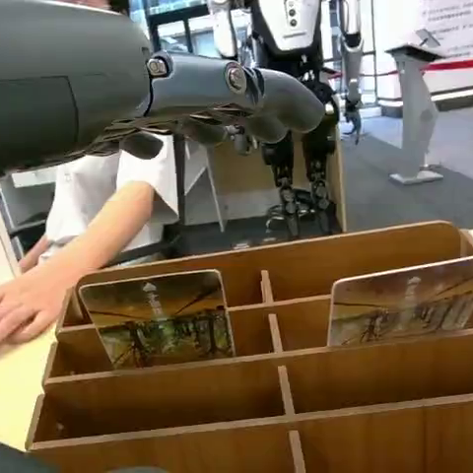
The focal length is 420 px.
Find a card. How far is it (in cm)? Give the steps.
Location: (158, 314)
Edges: (97, 328), (226, 312)
Apparent size = sqrt((226 - 97)^2 + (328 - 312)^2) = 130 px
Actual size: about 5.3 cm
Distance from the camera = focal length * actual size / apparent size = 420 * 5.3 / 130 = 17.1 cm
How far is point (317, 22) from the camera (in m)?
1.76
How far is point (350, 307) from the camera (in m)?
0.15
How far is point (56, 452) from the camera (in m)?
0.15
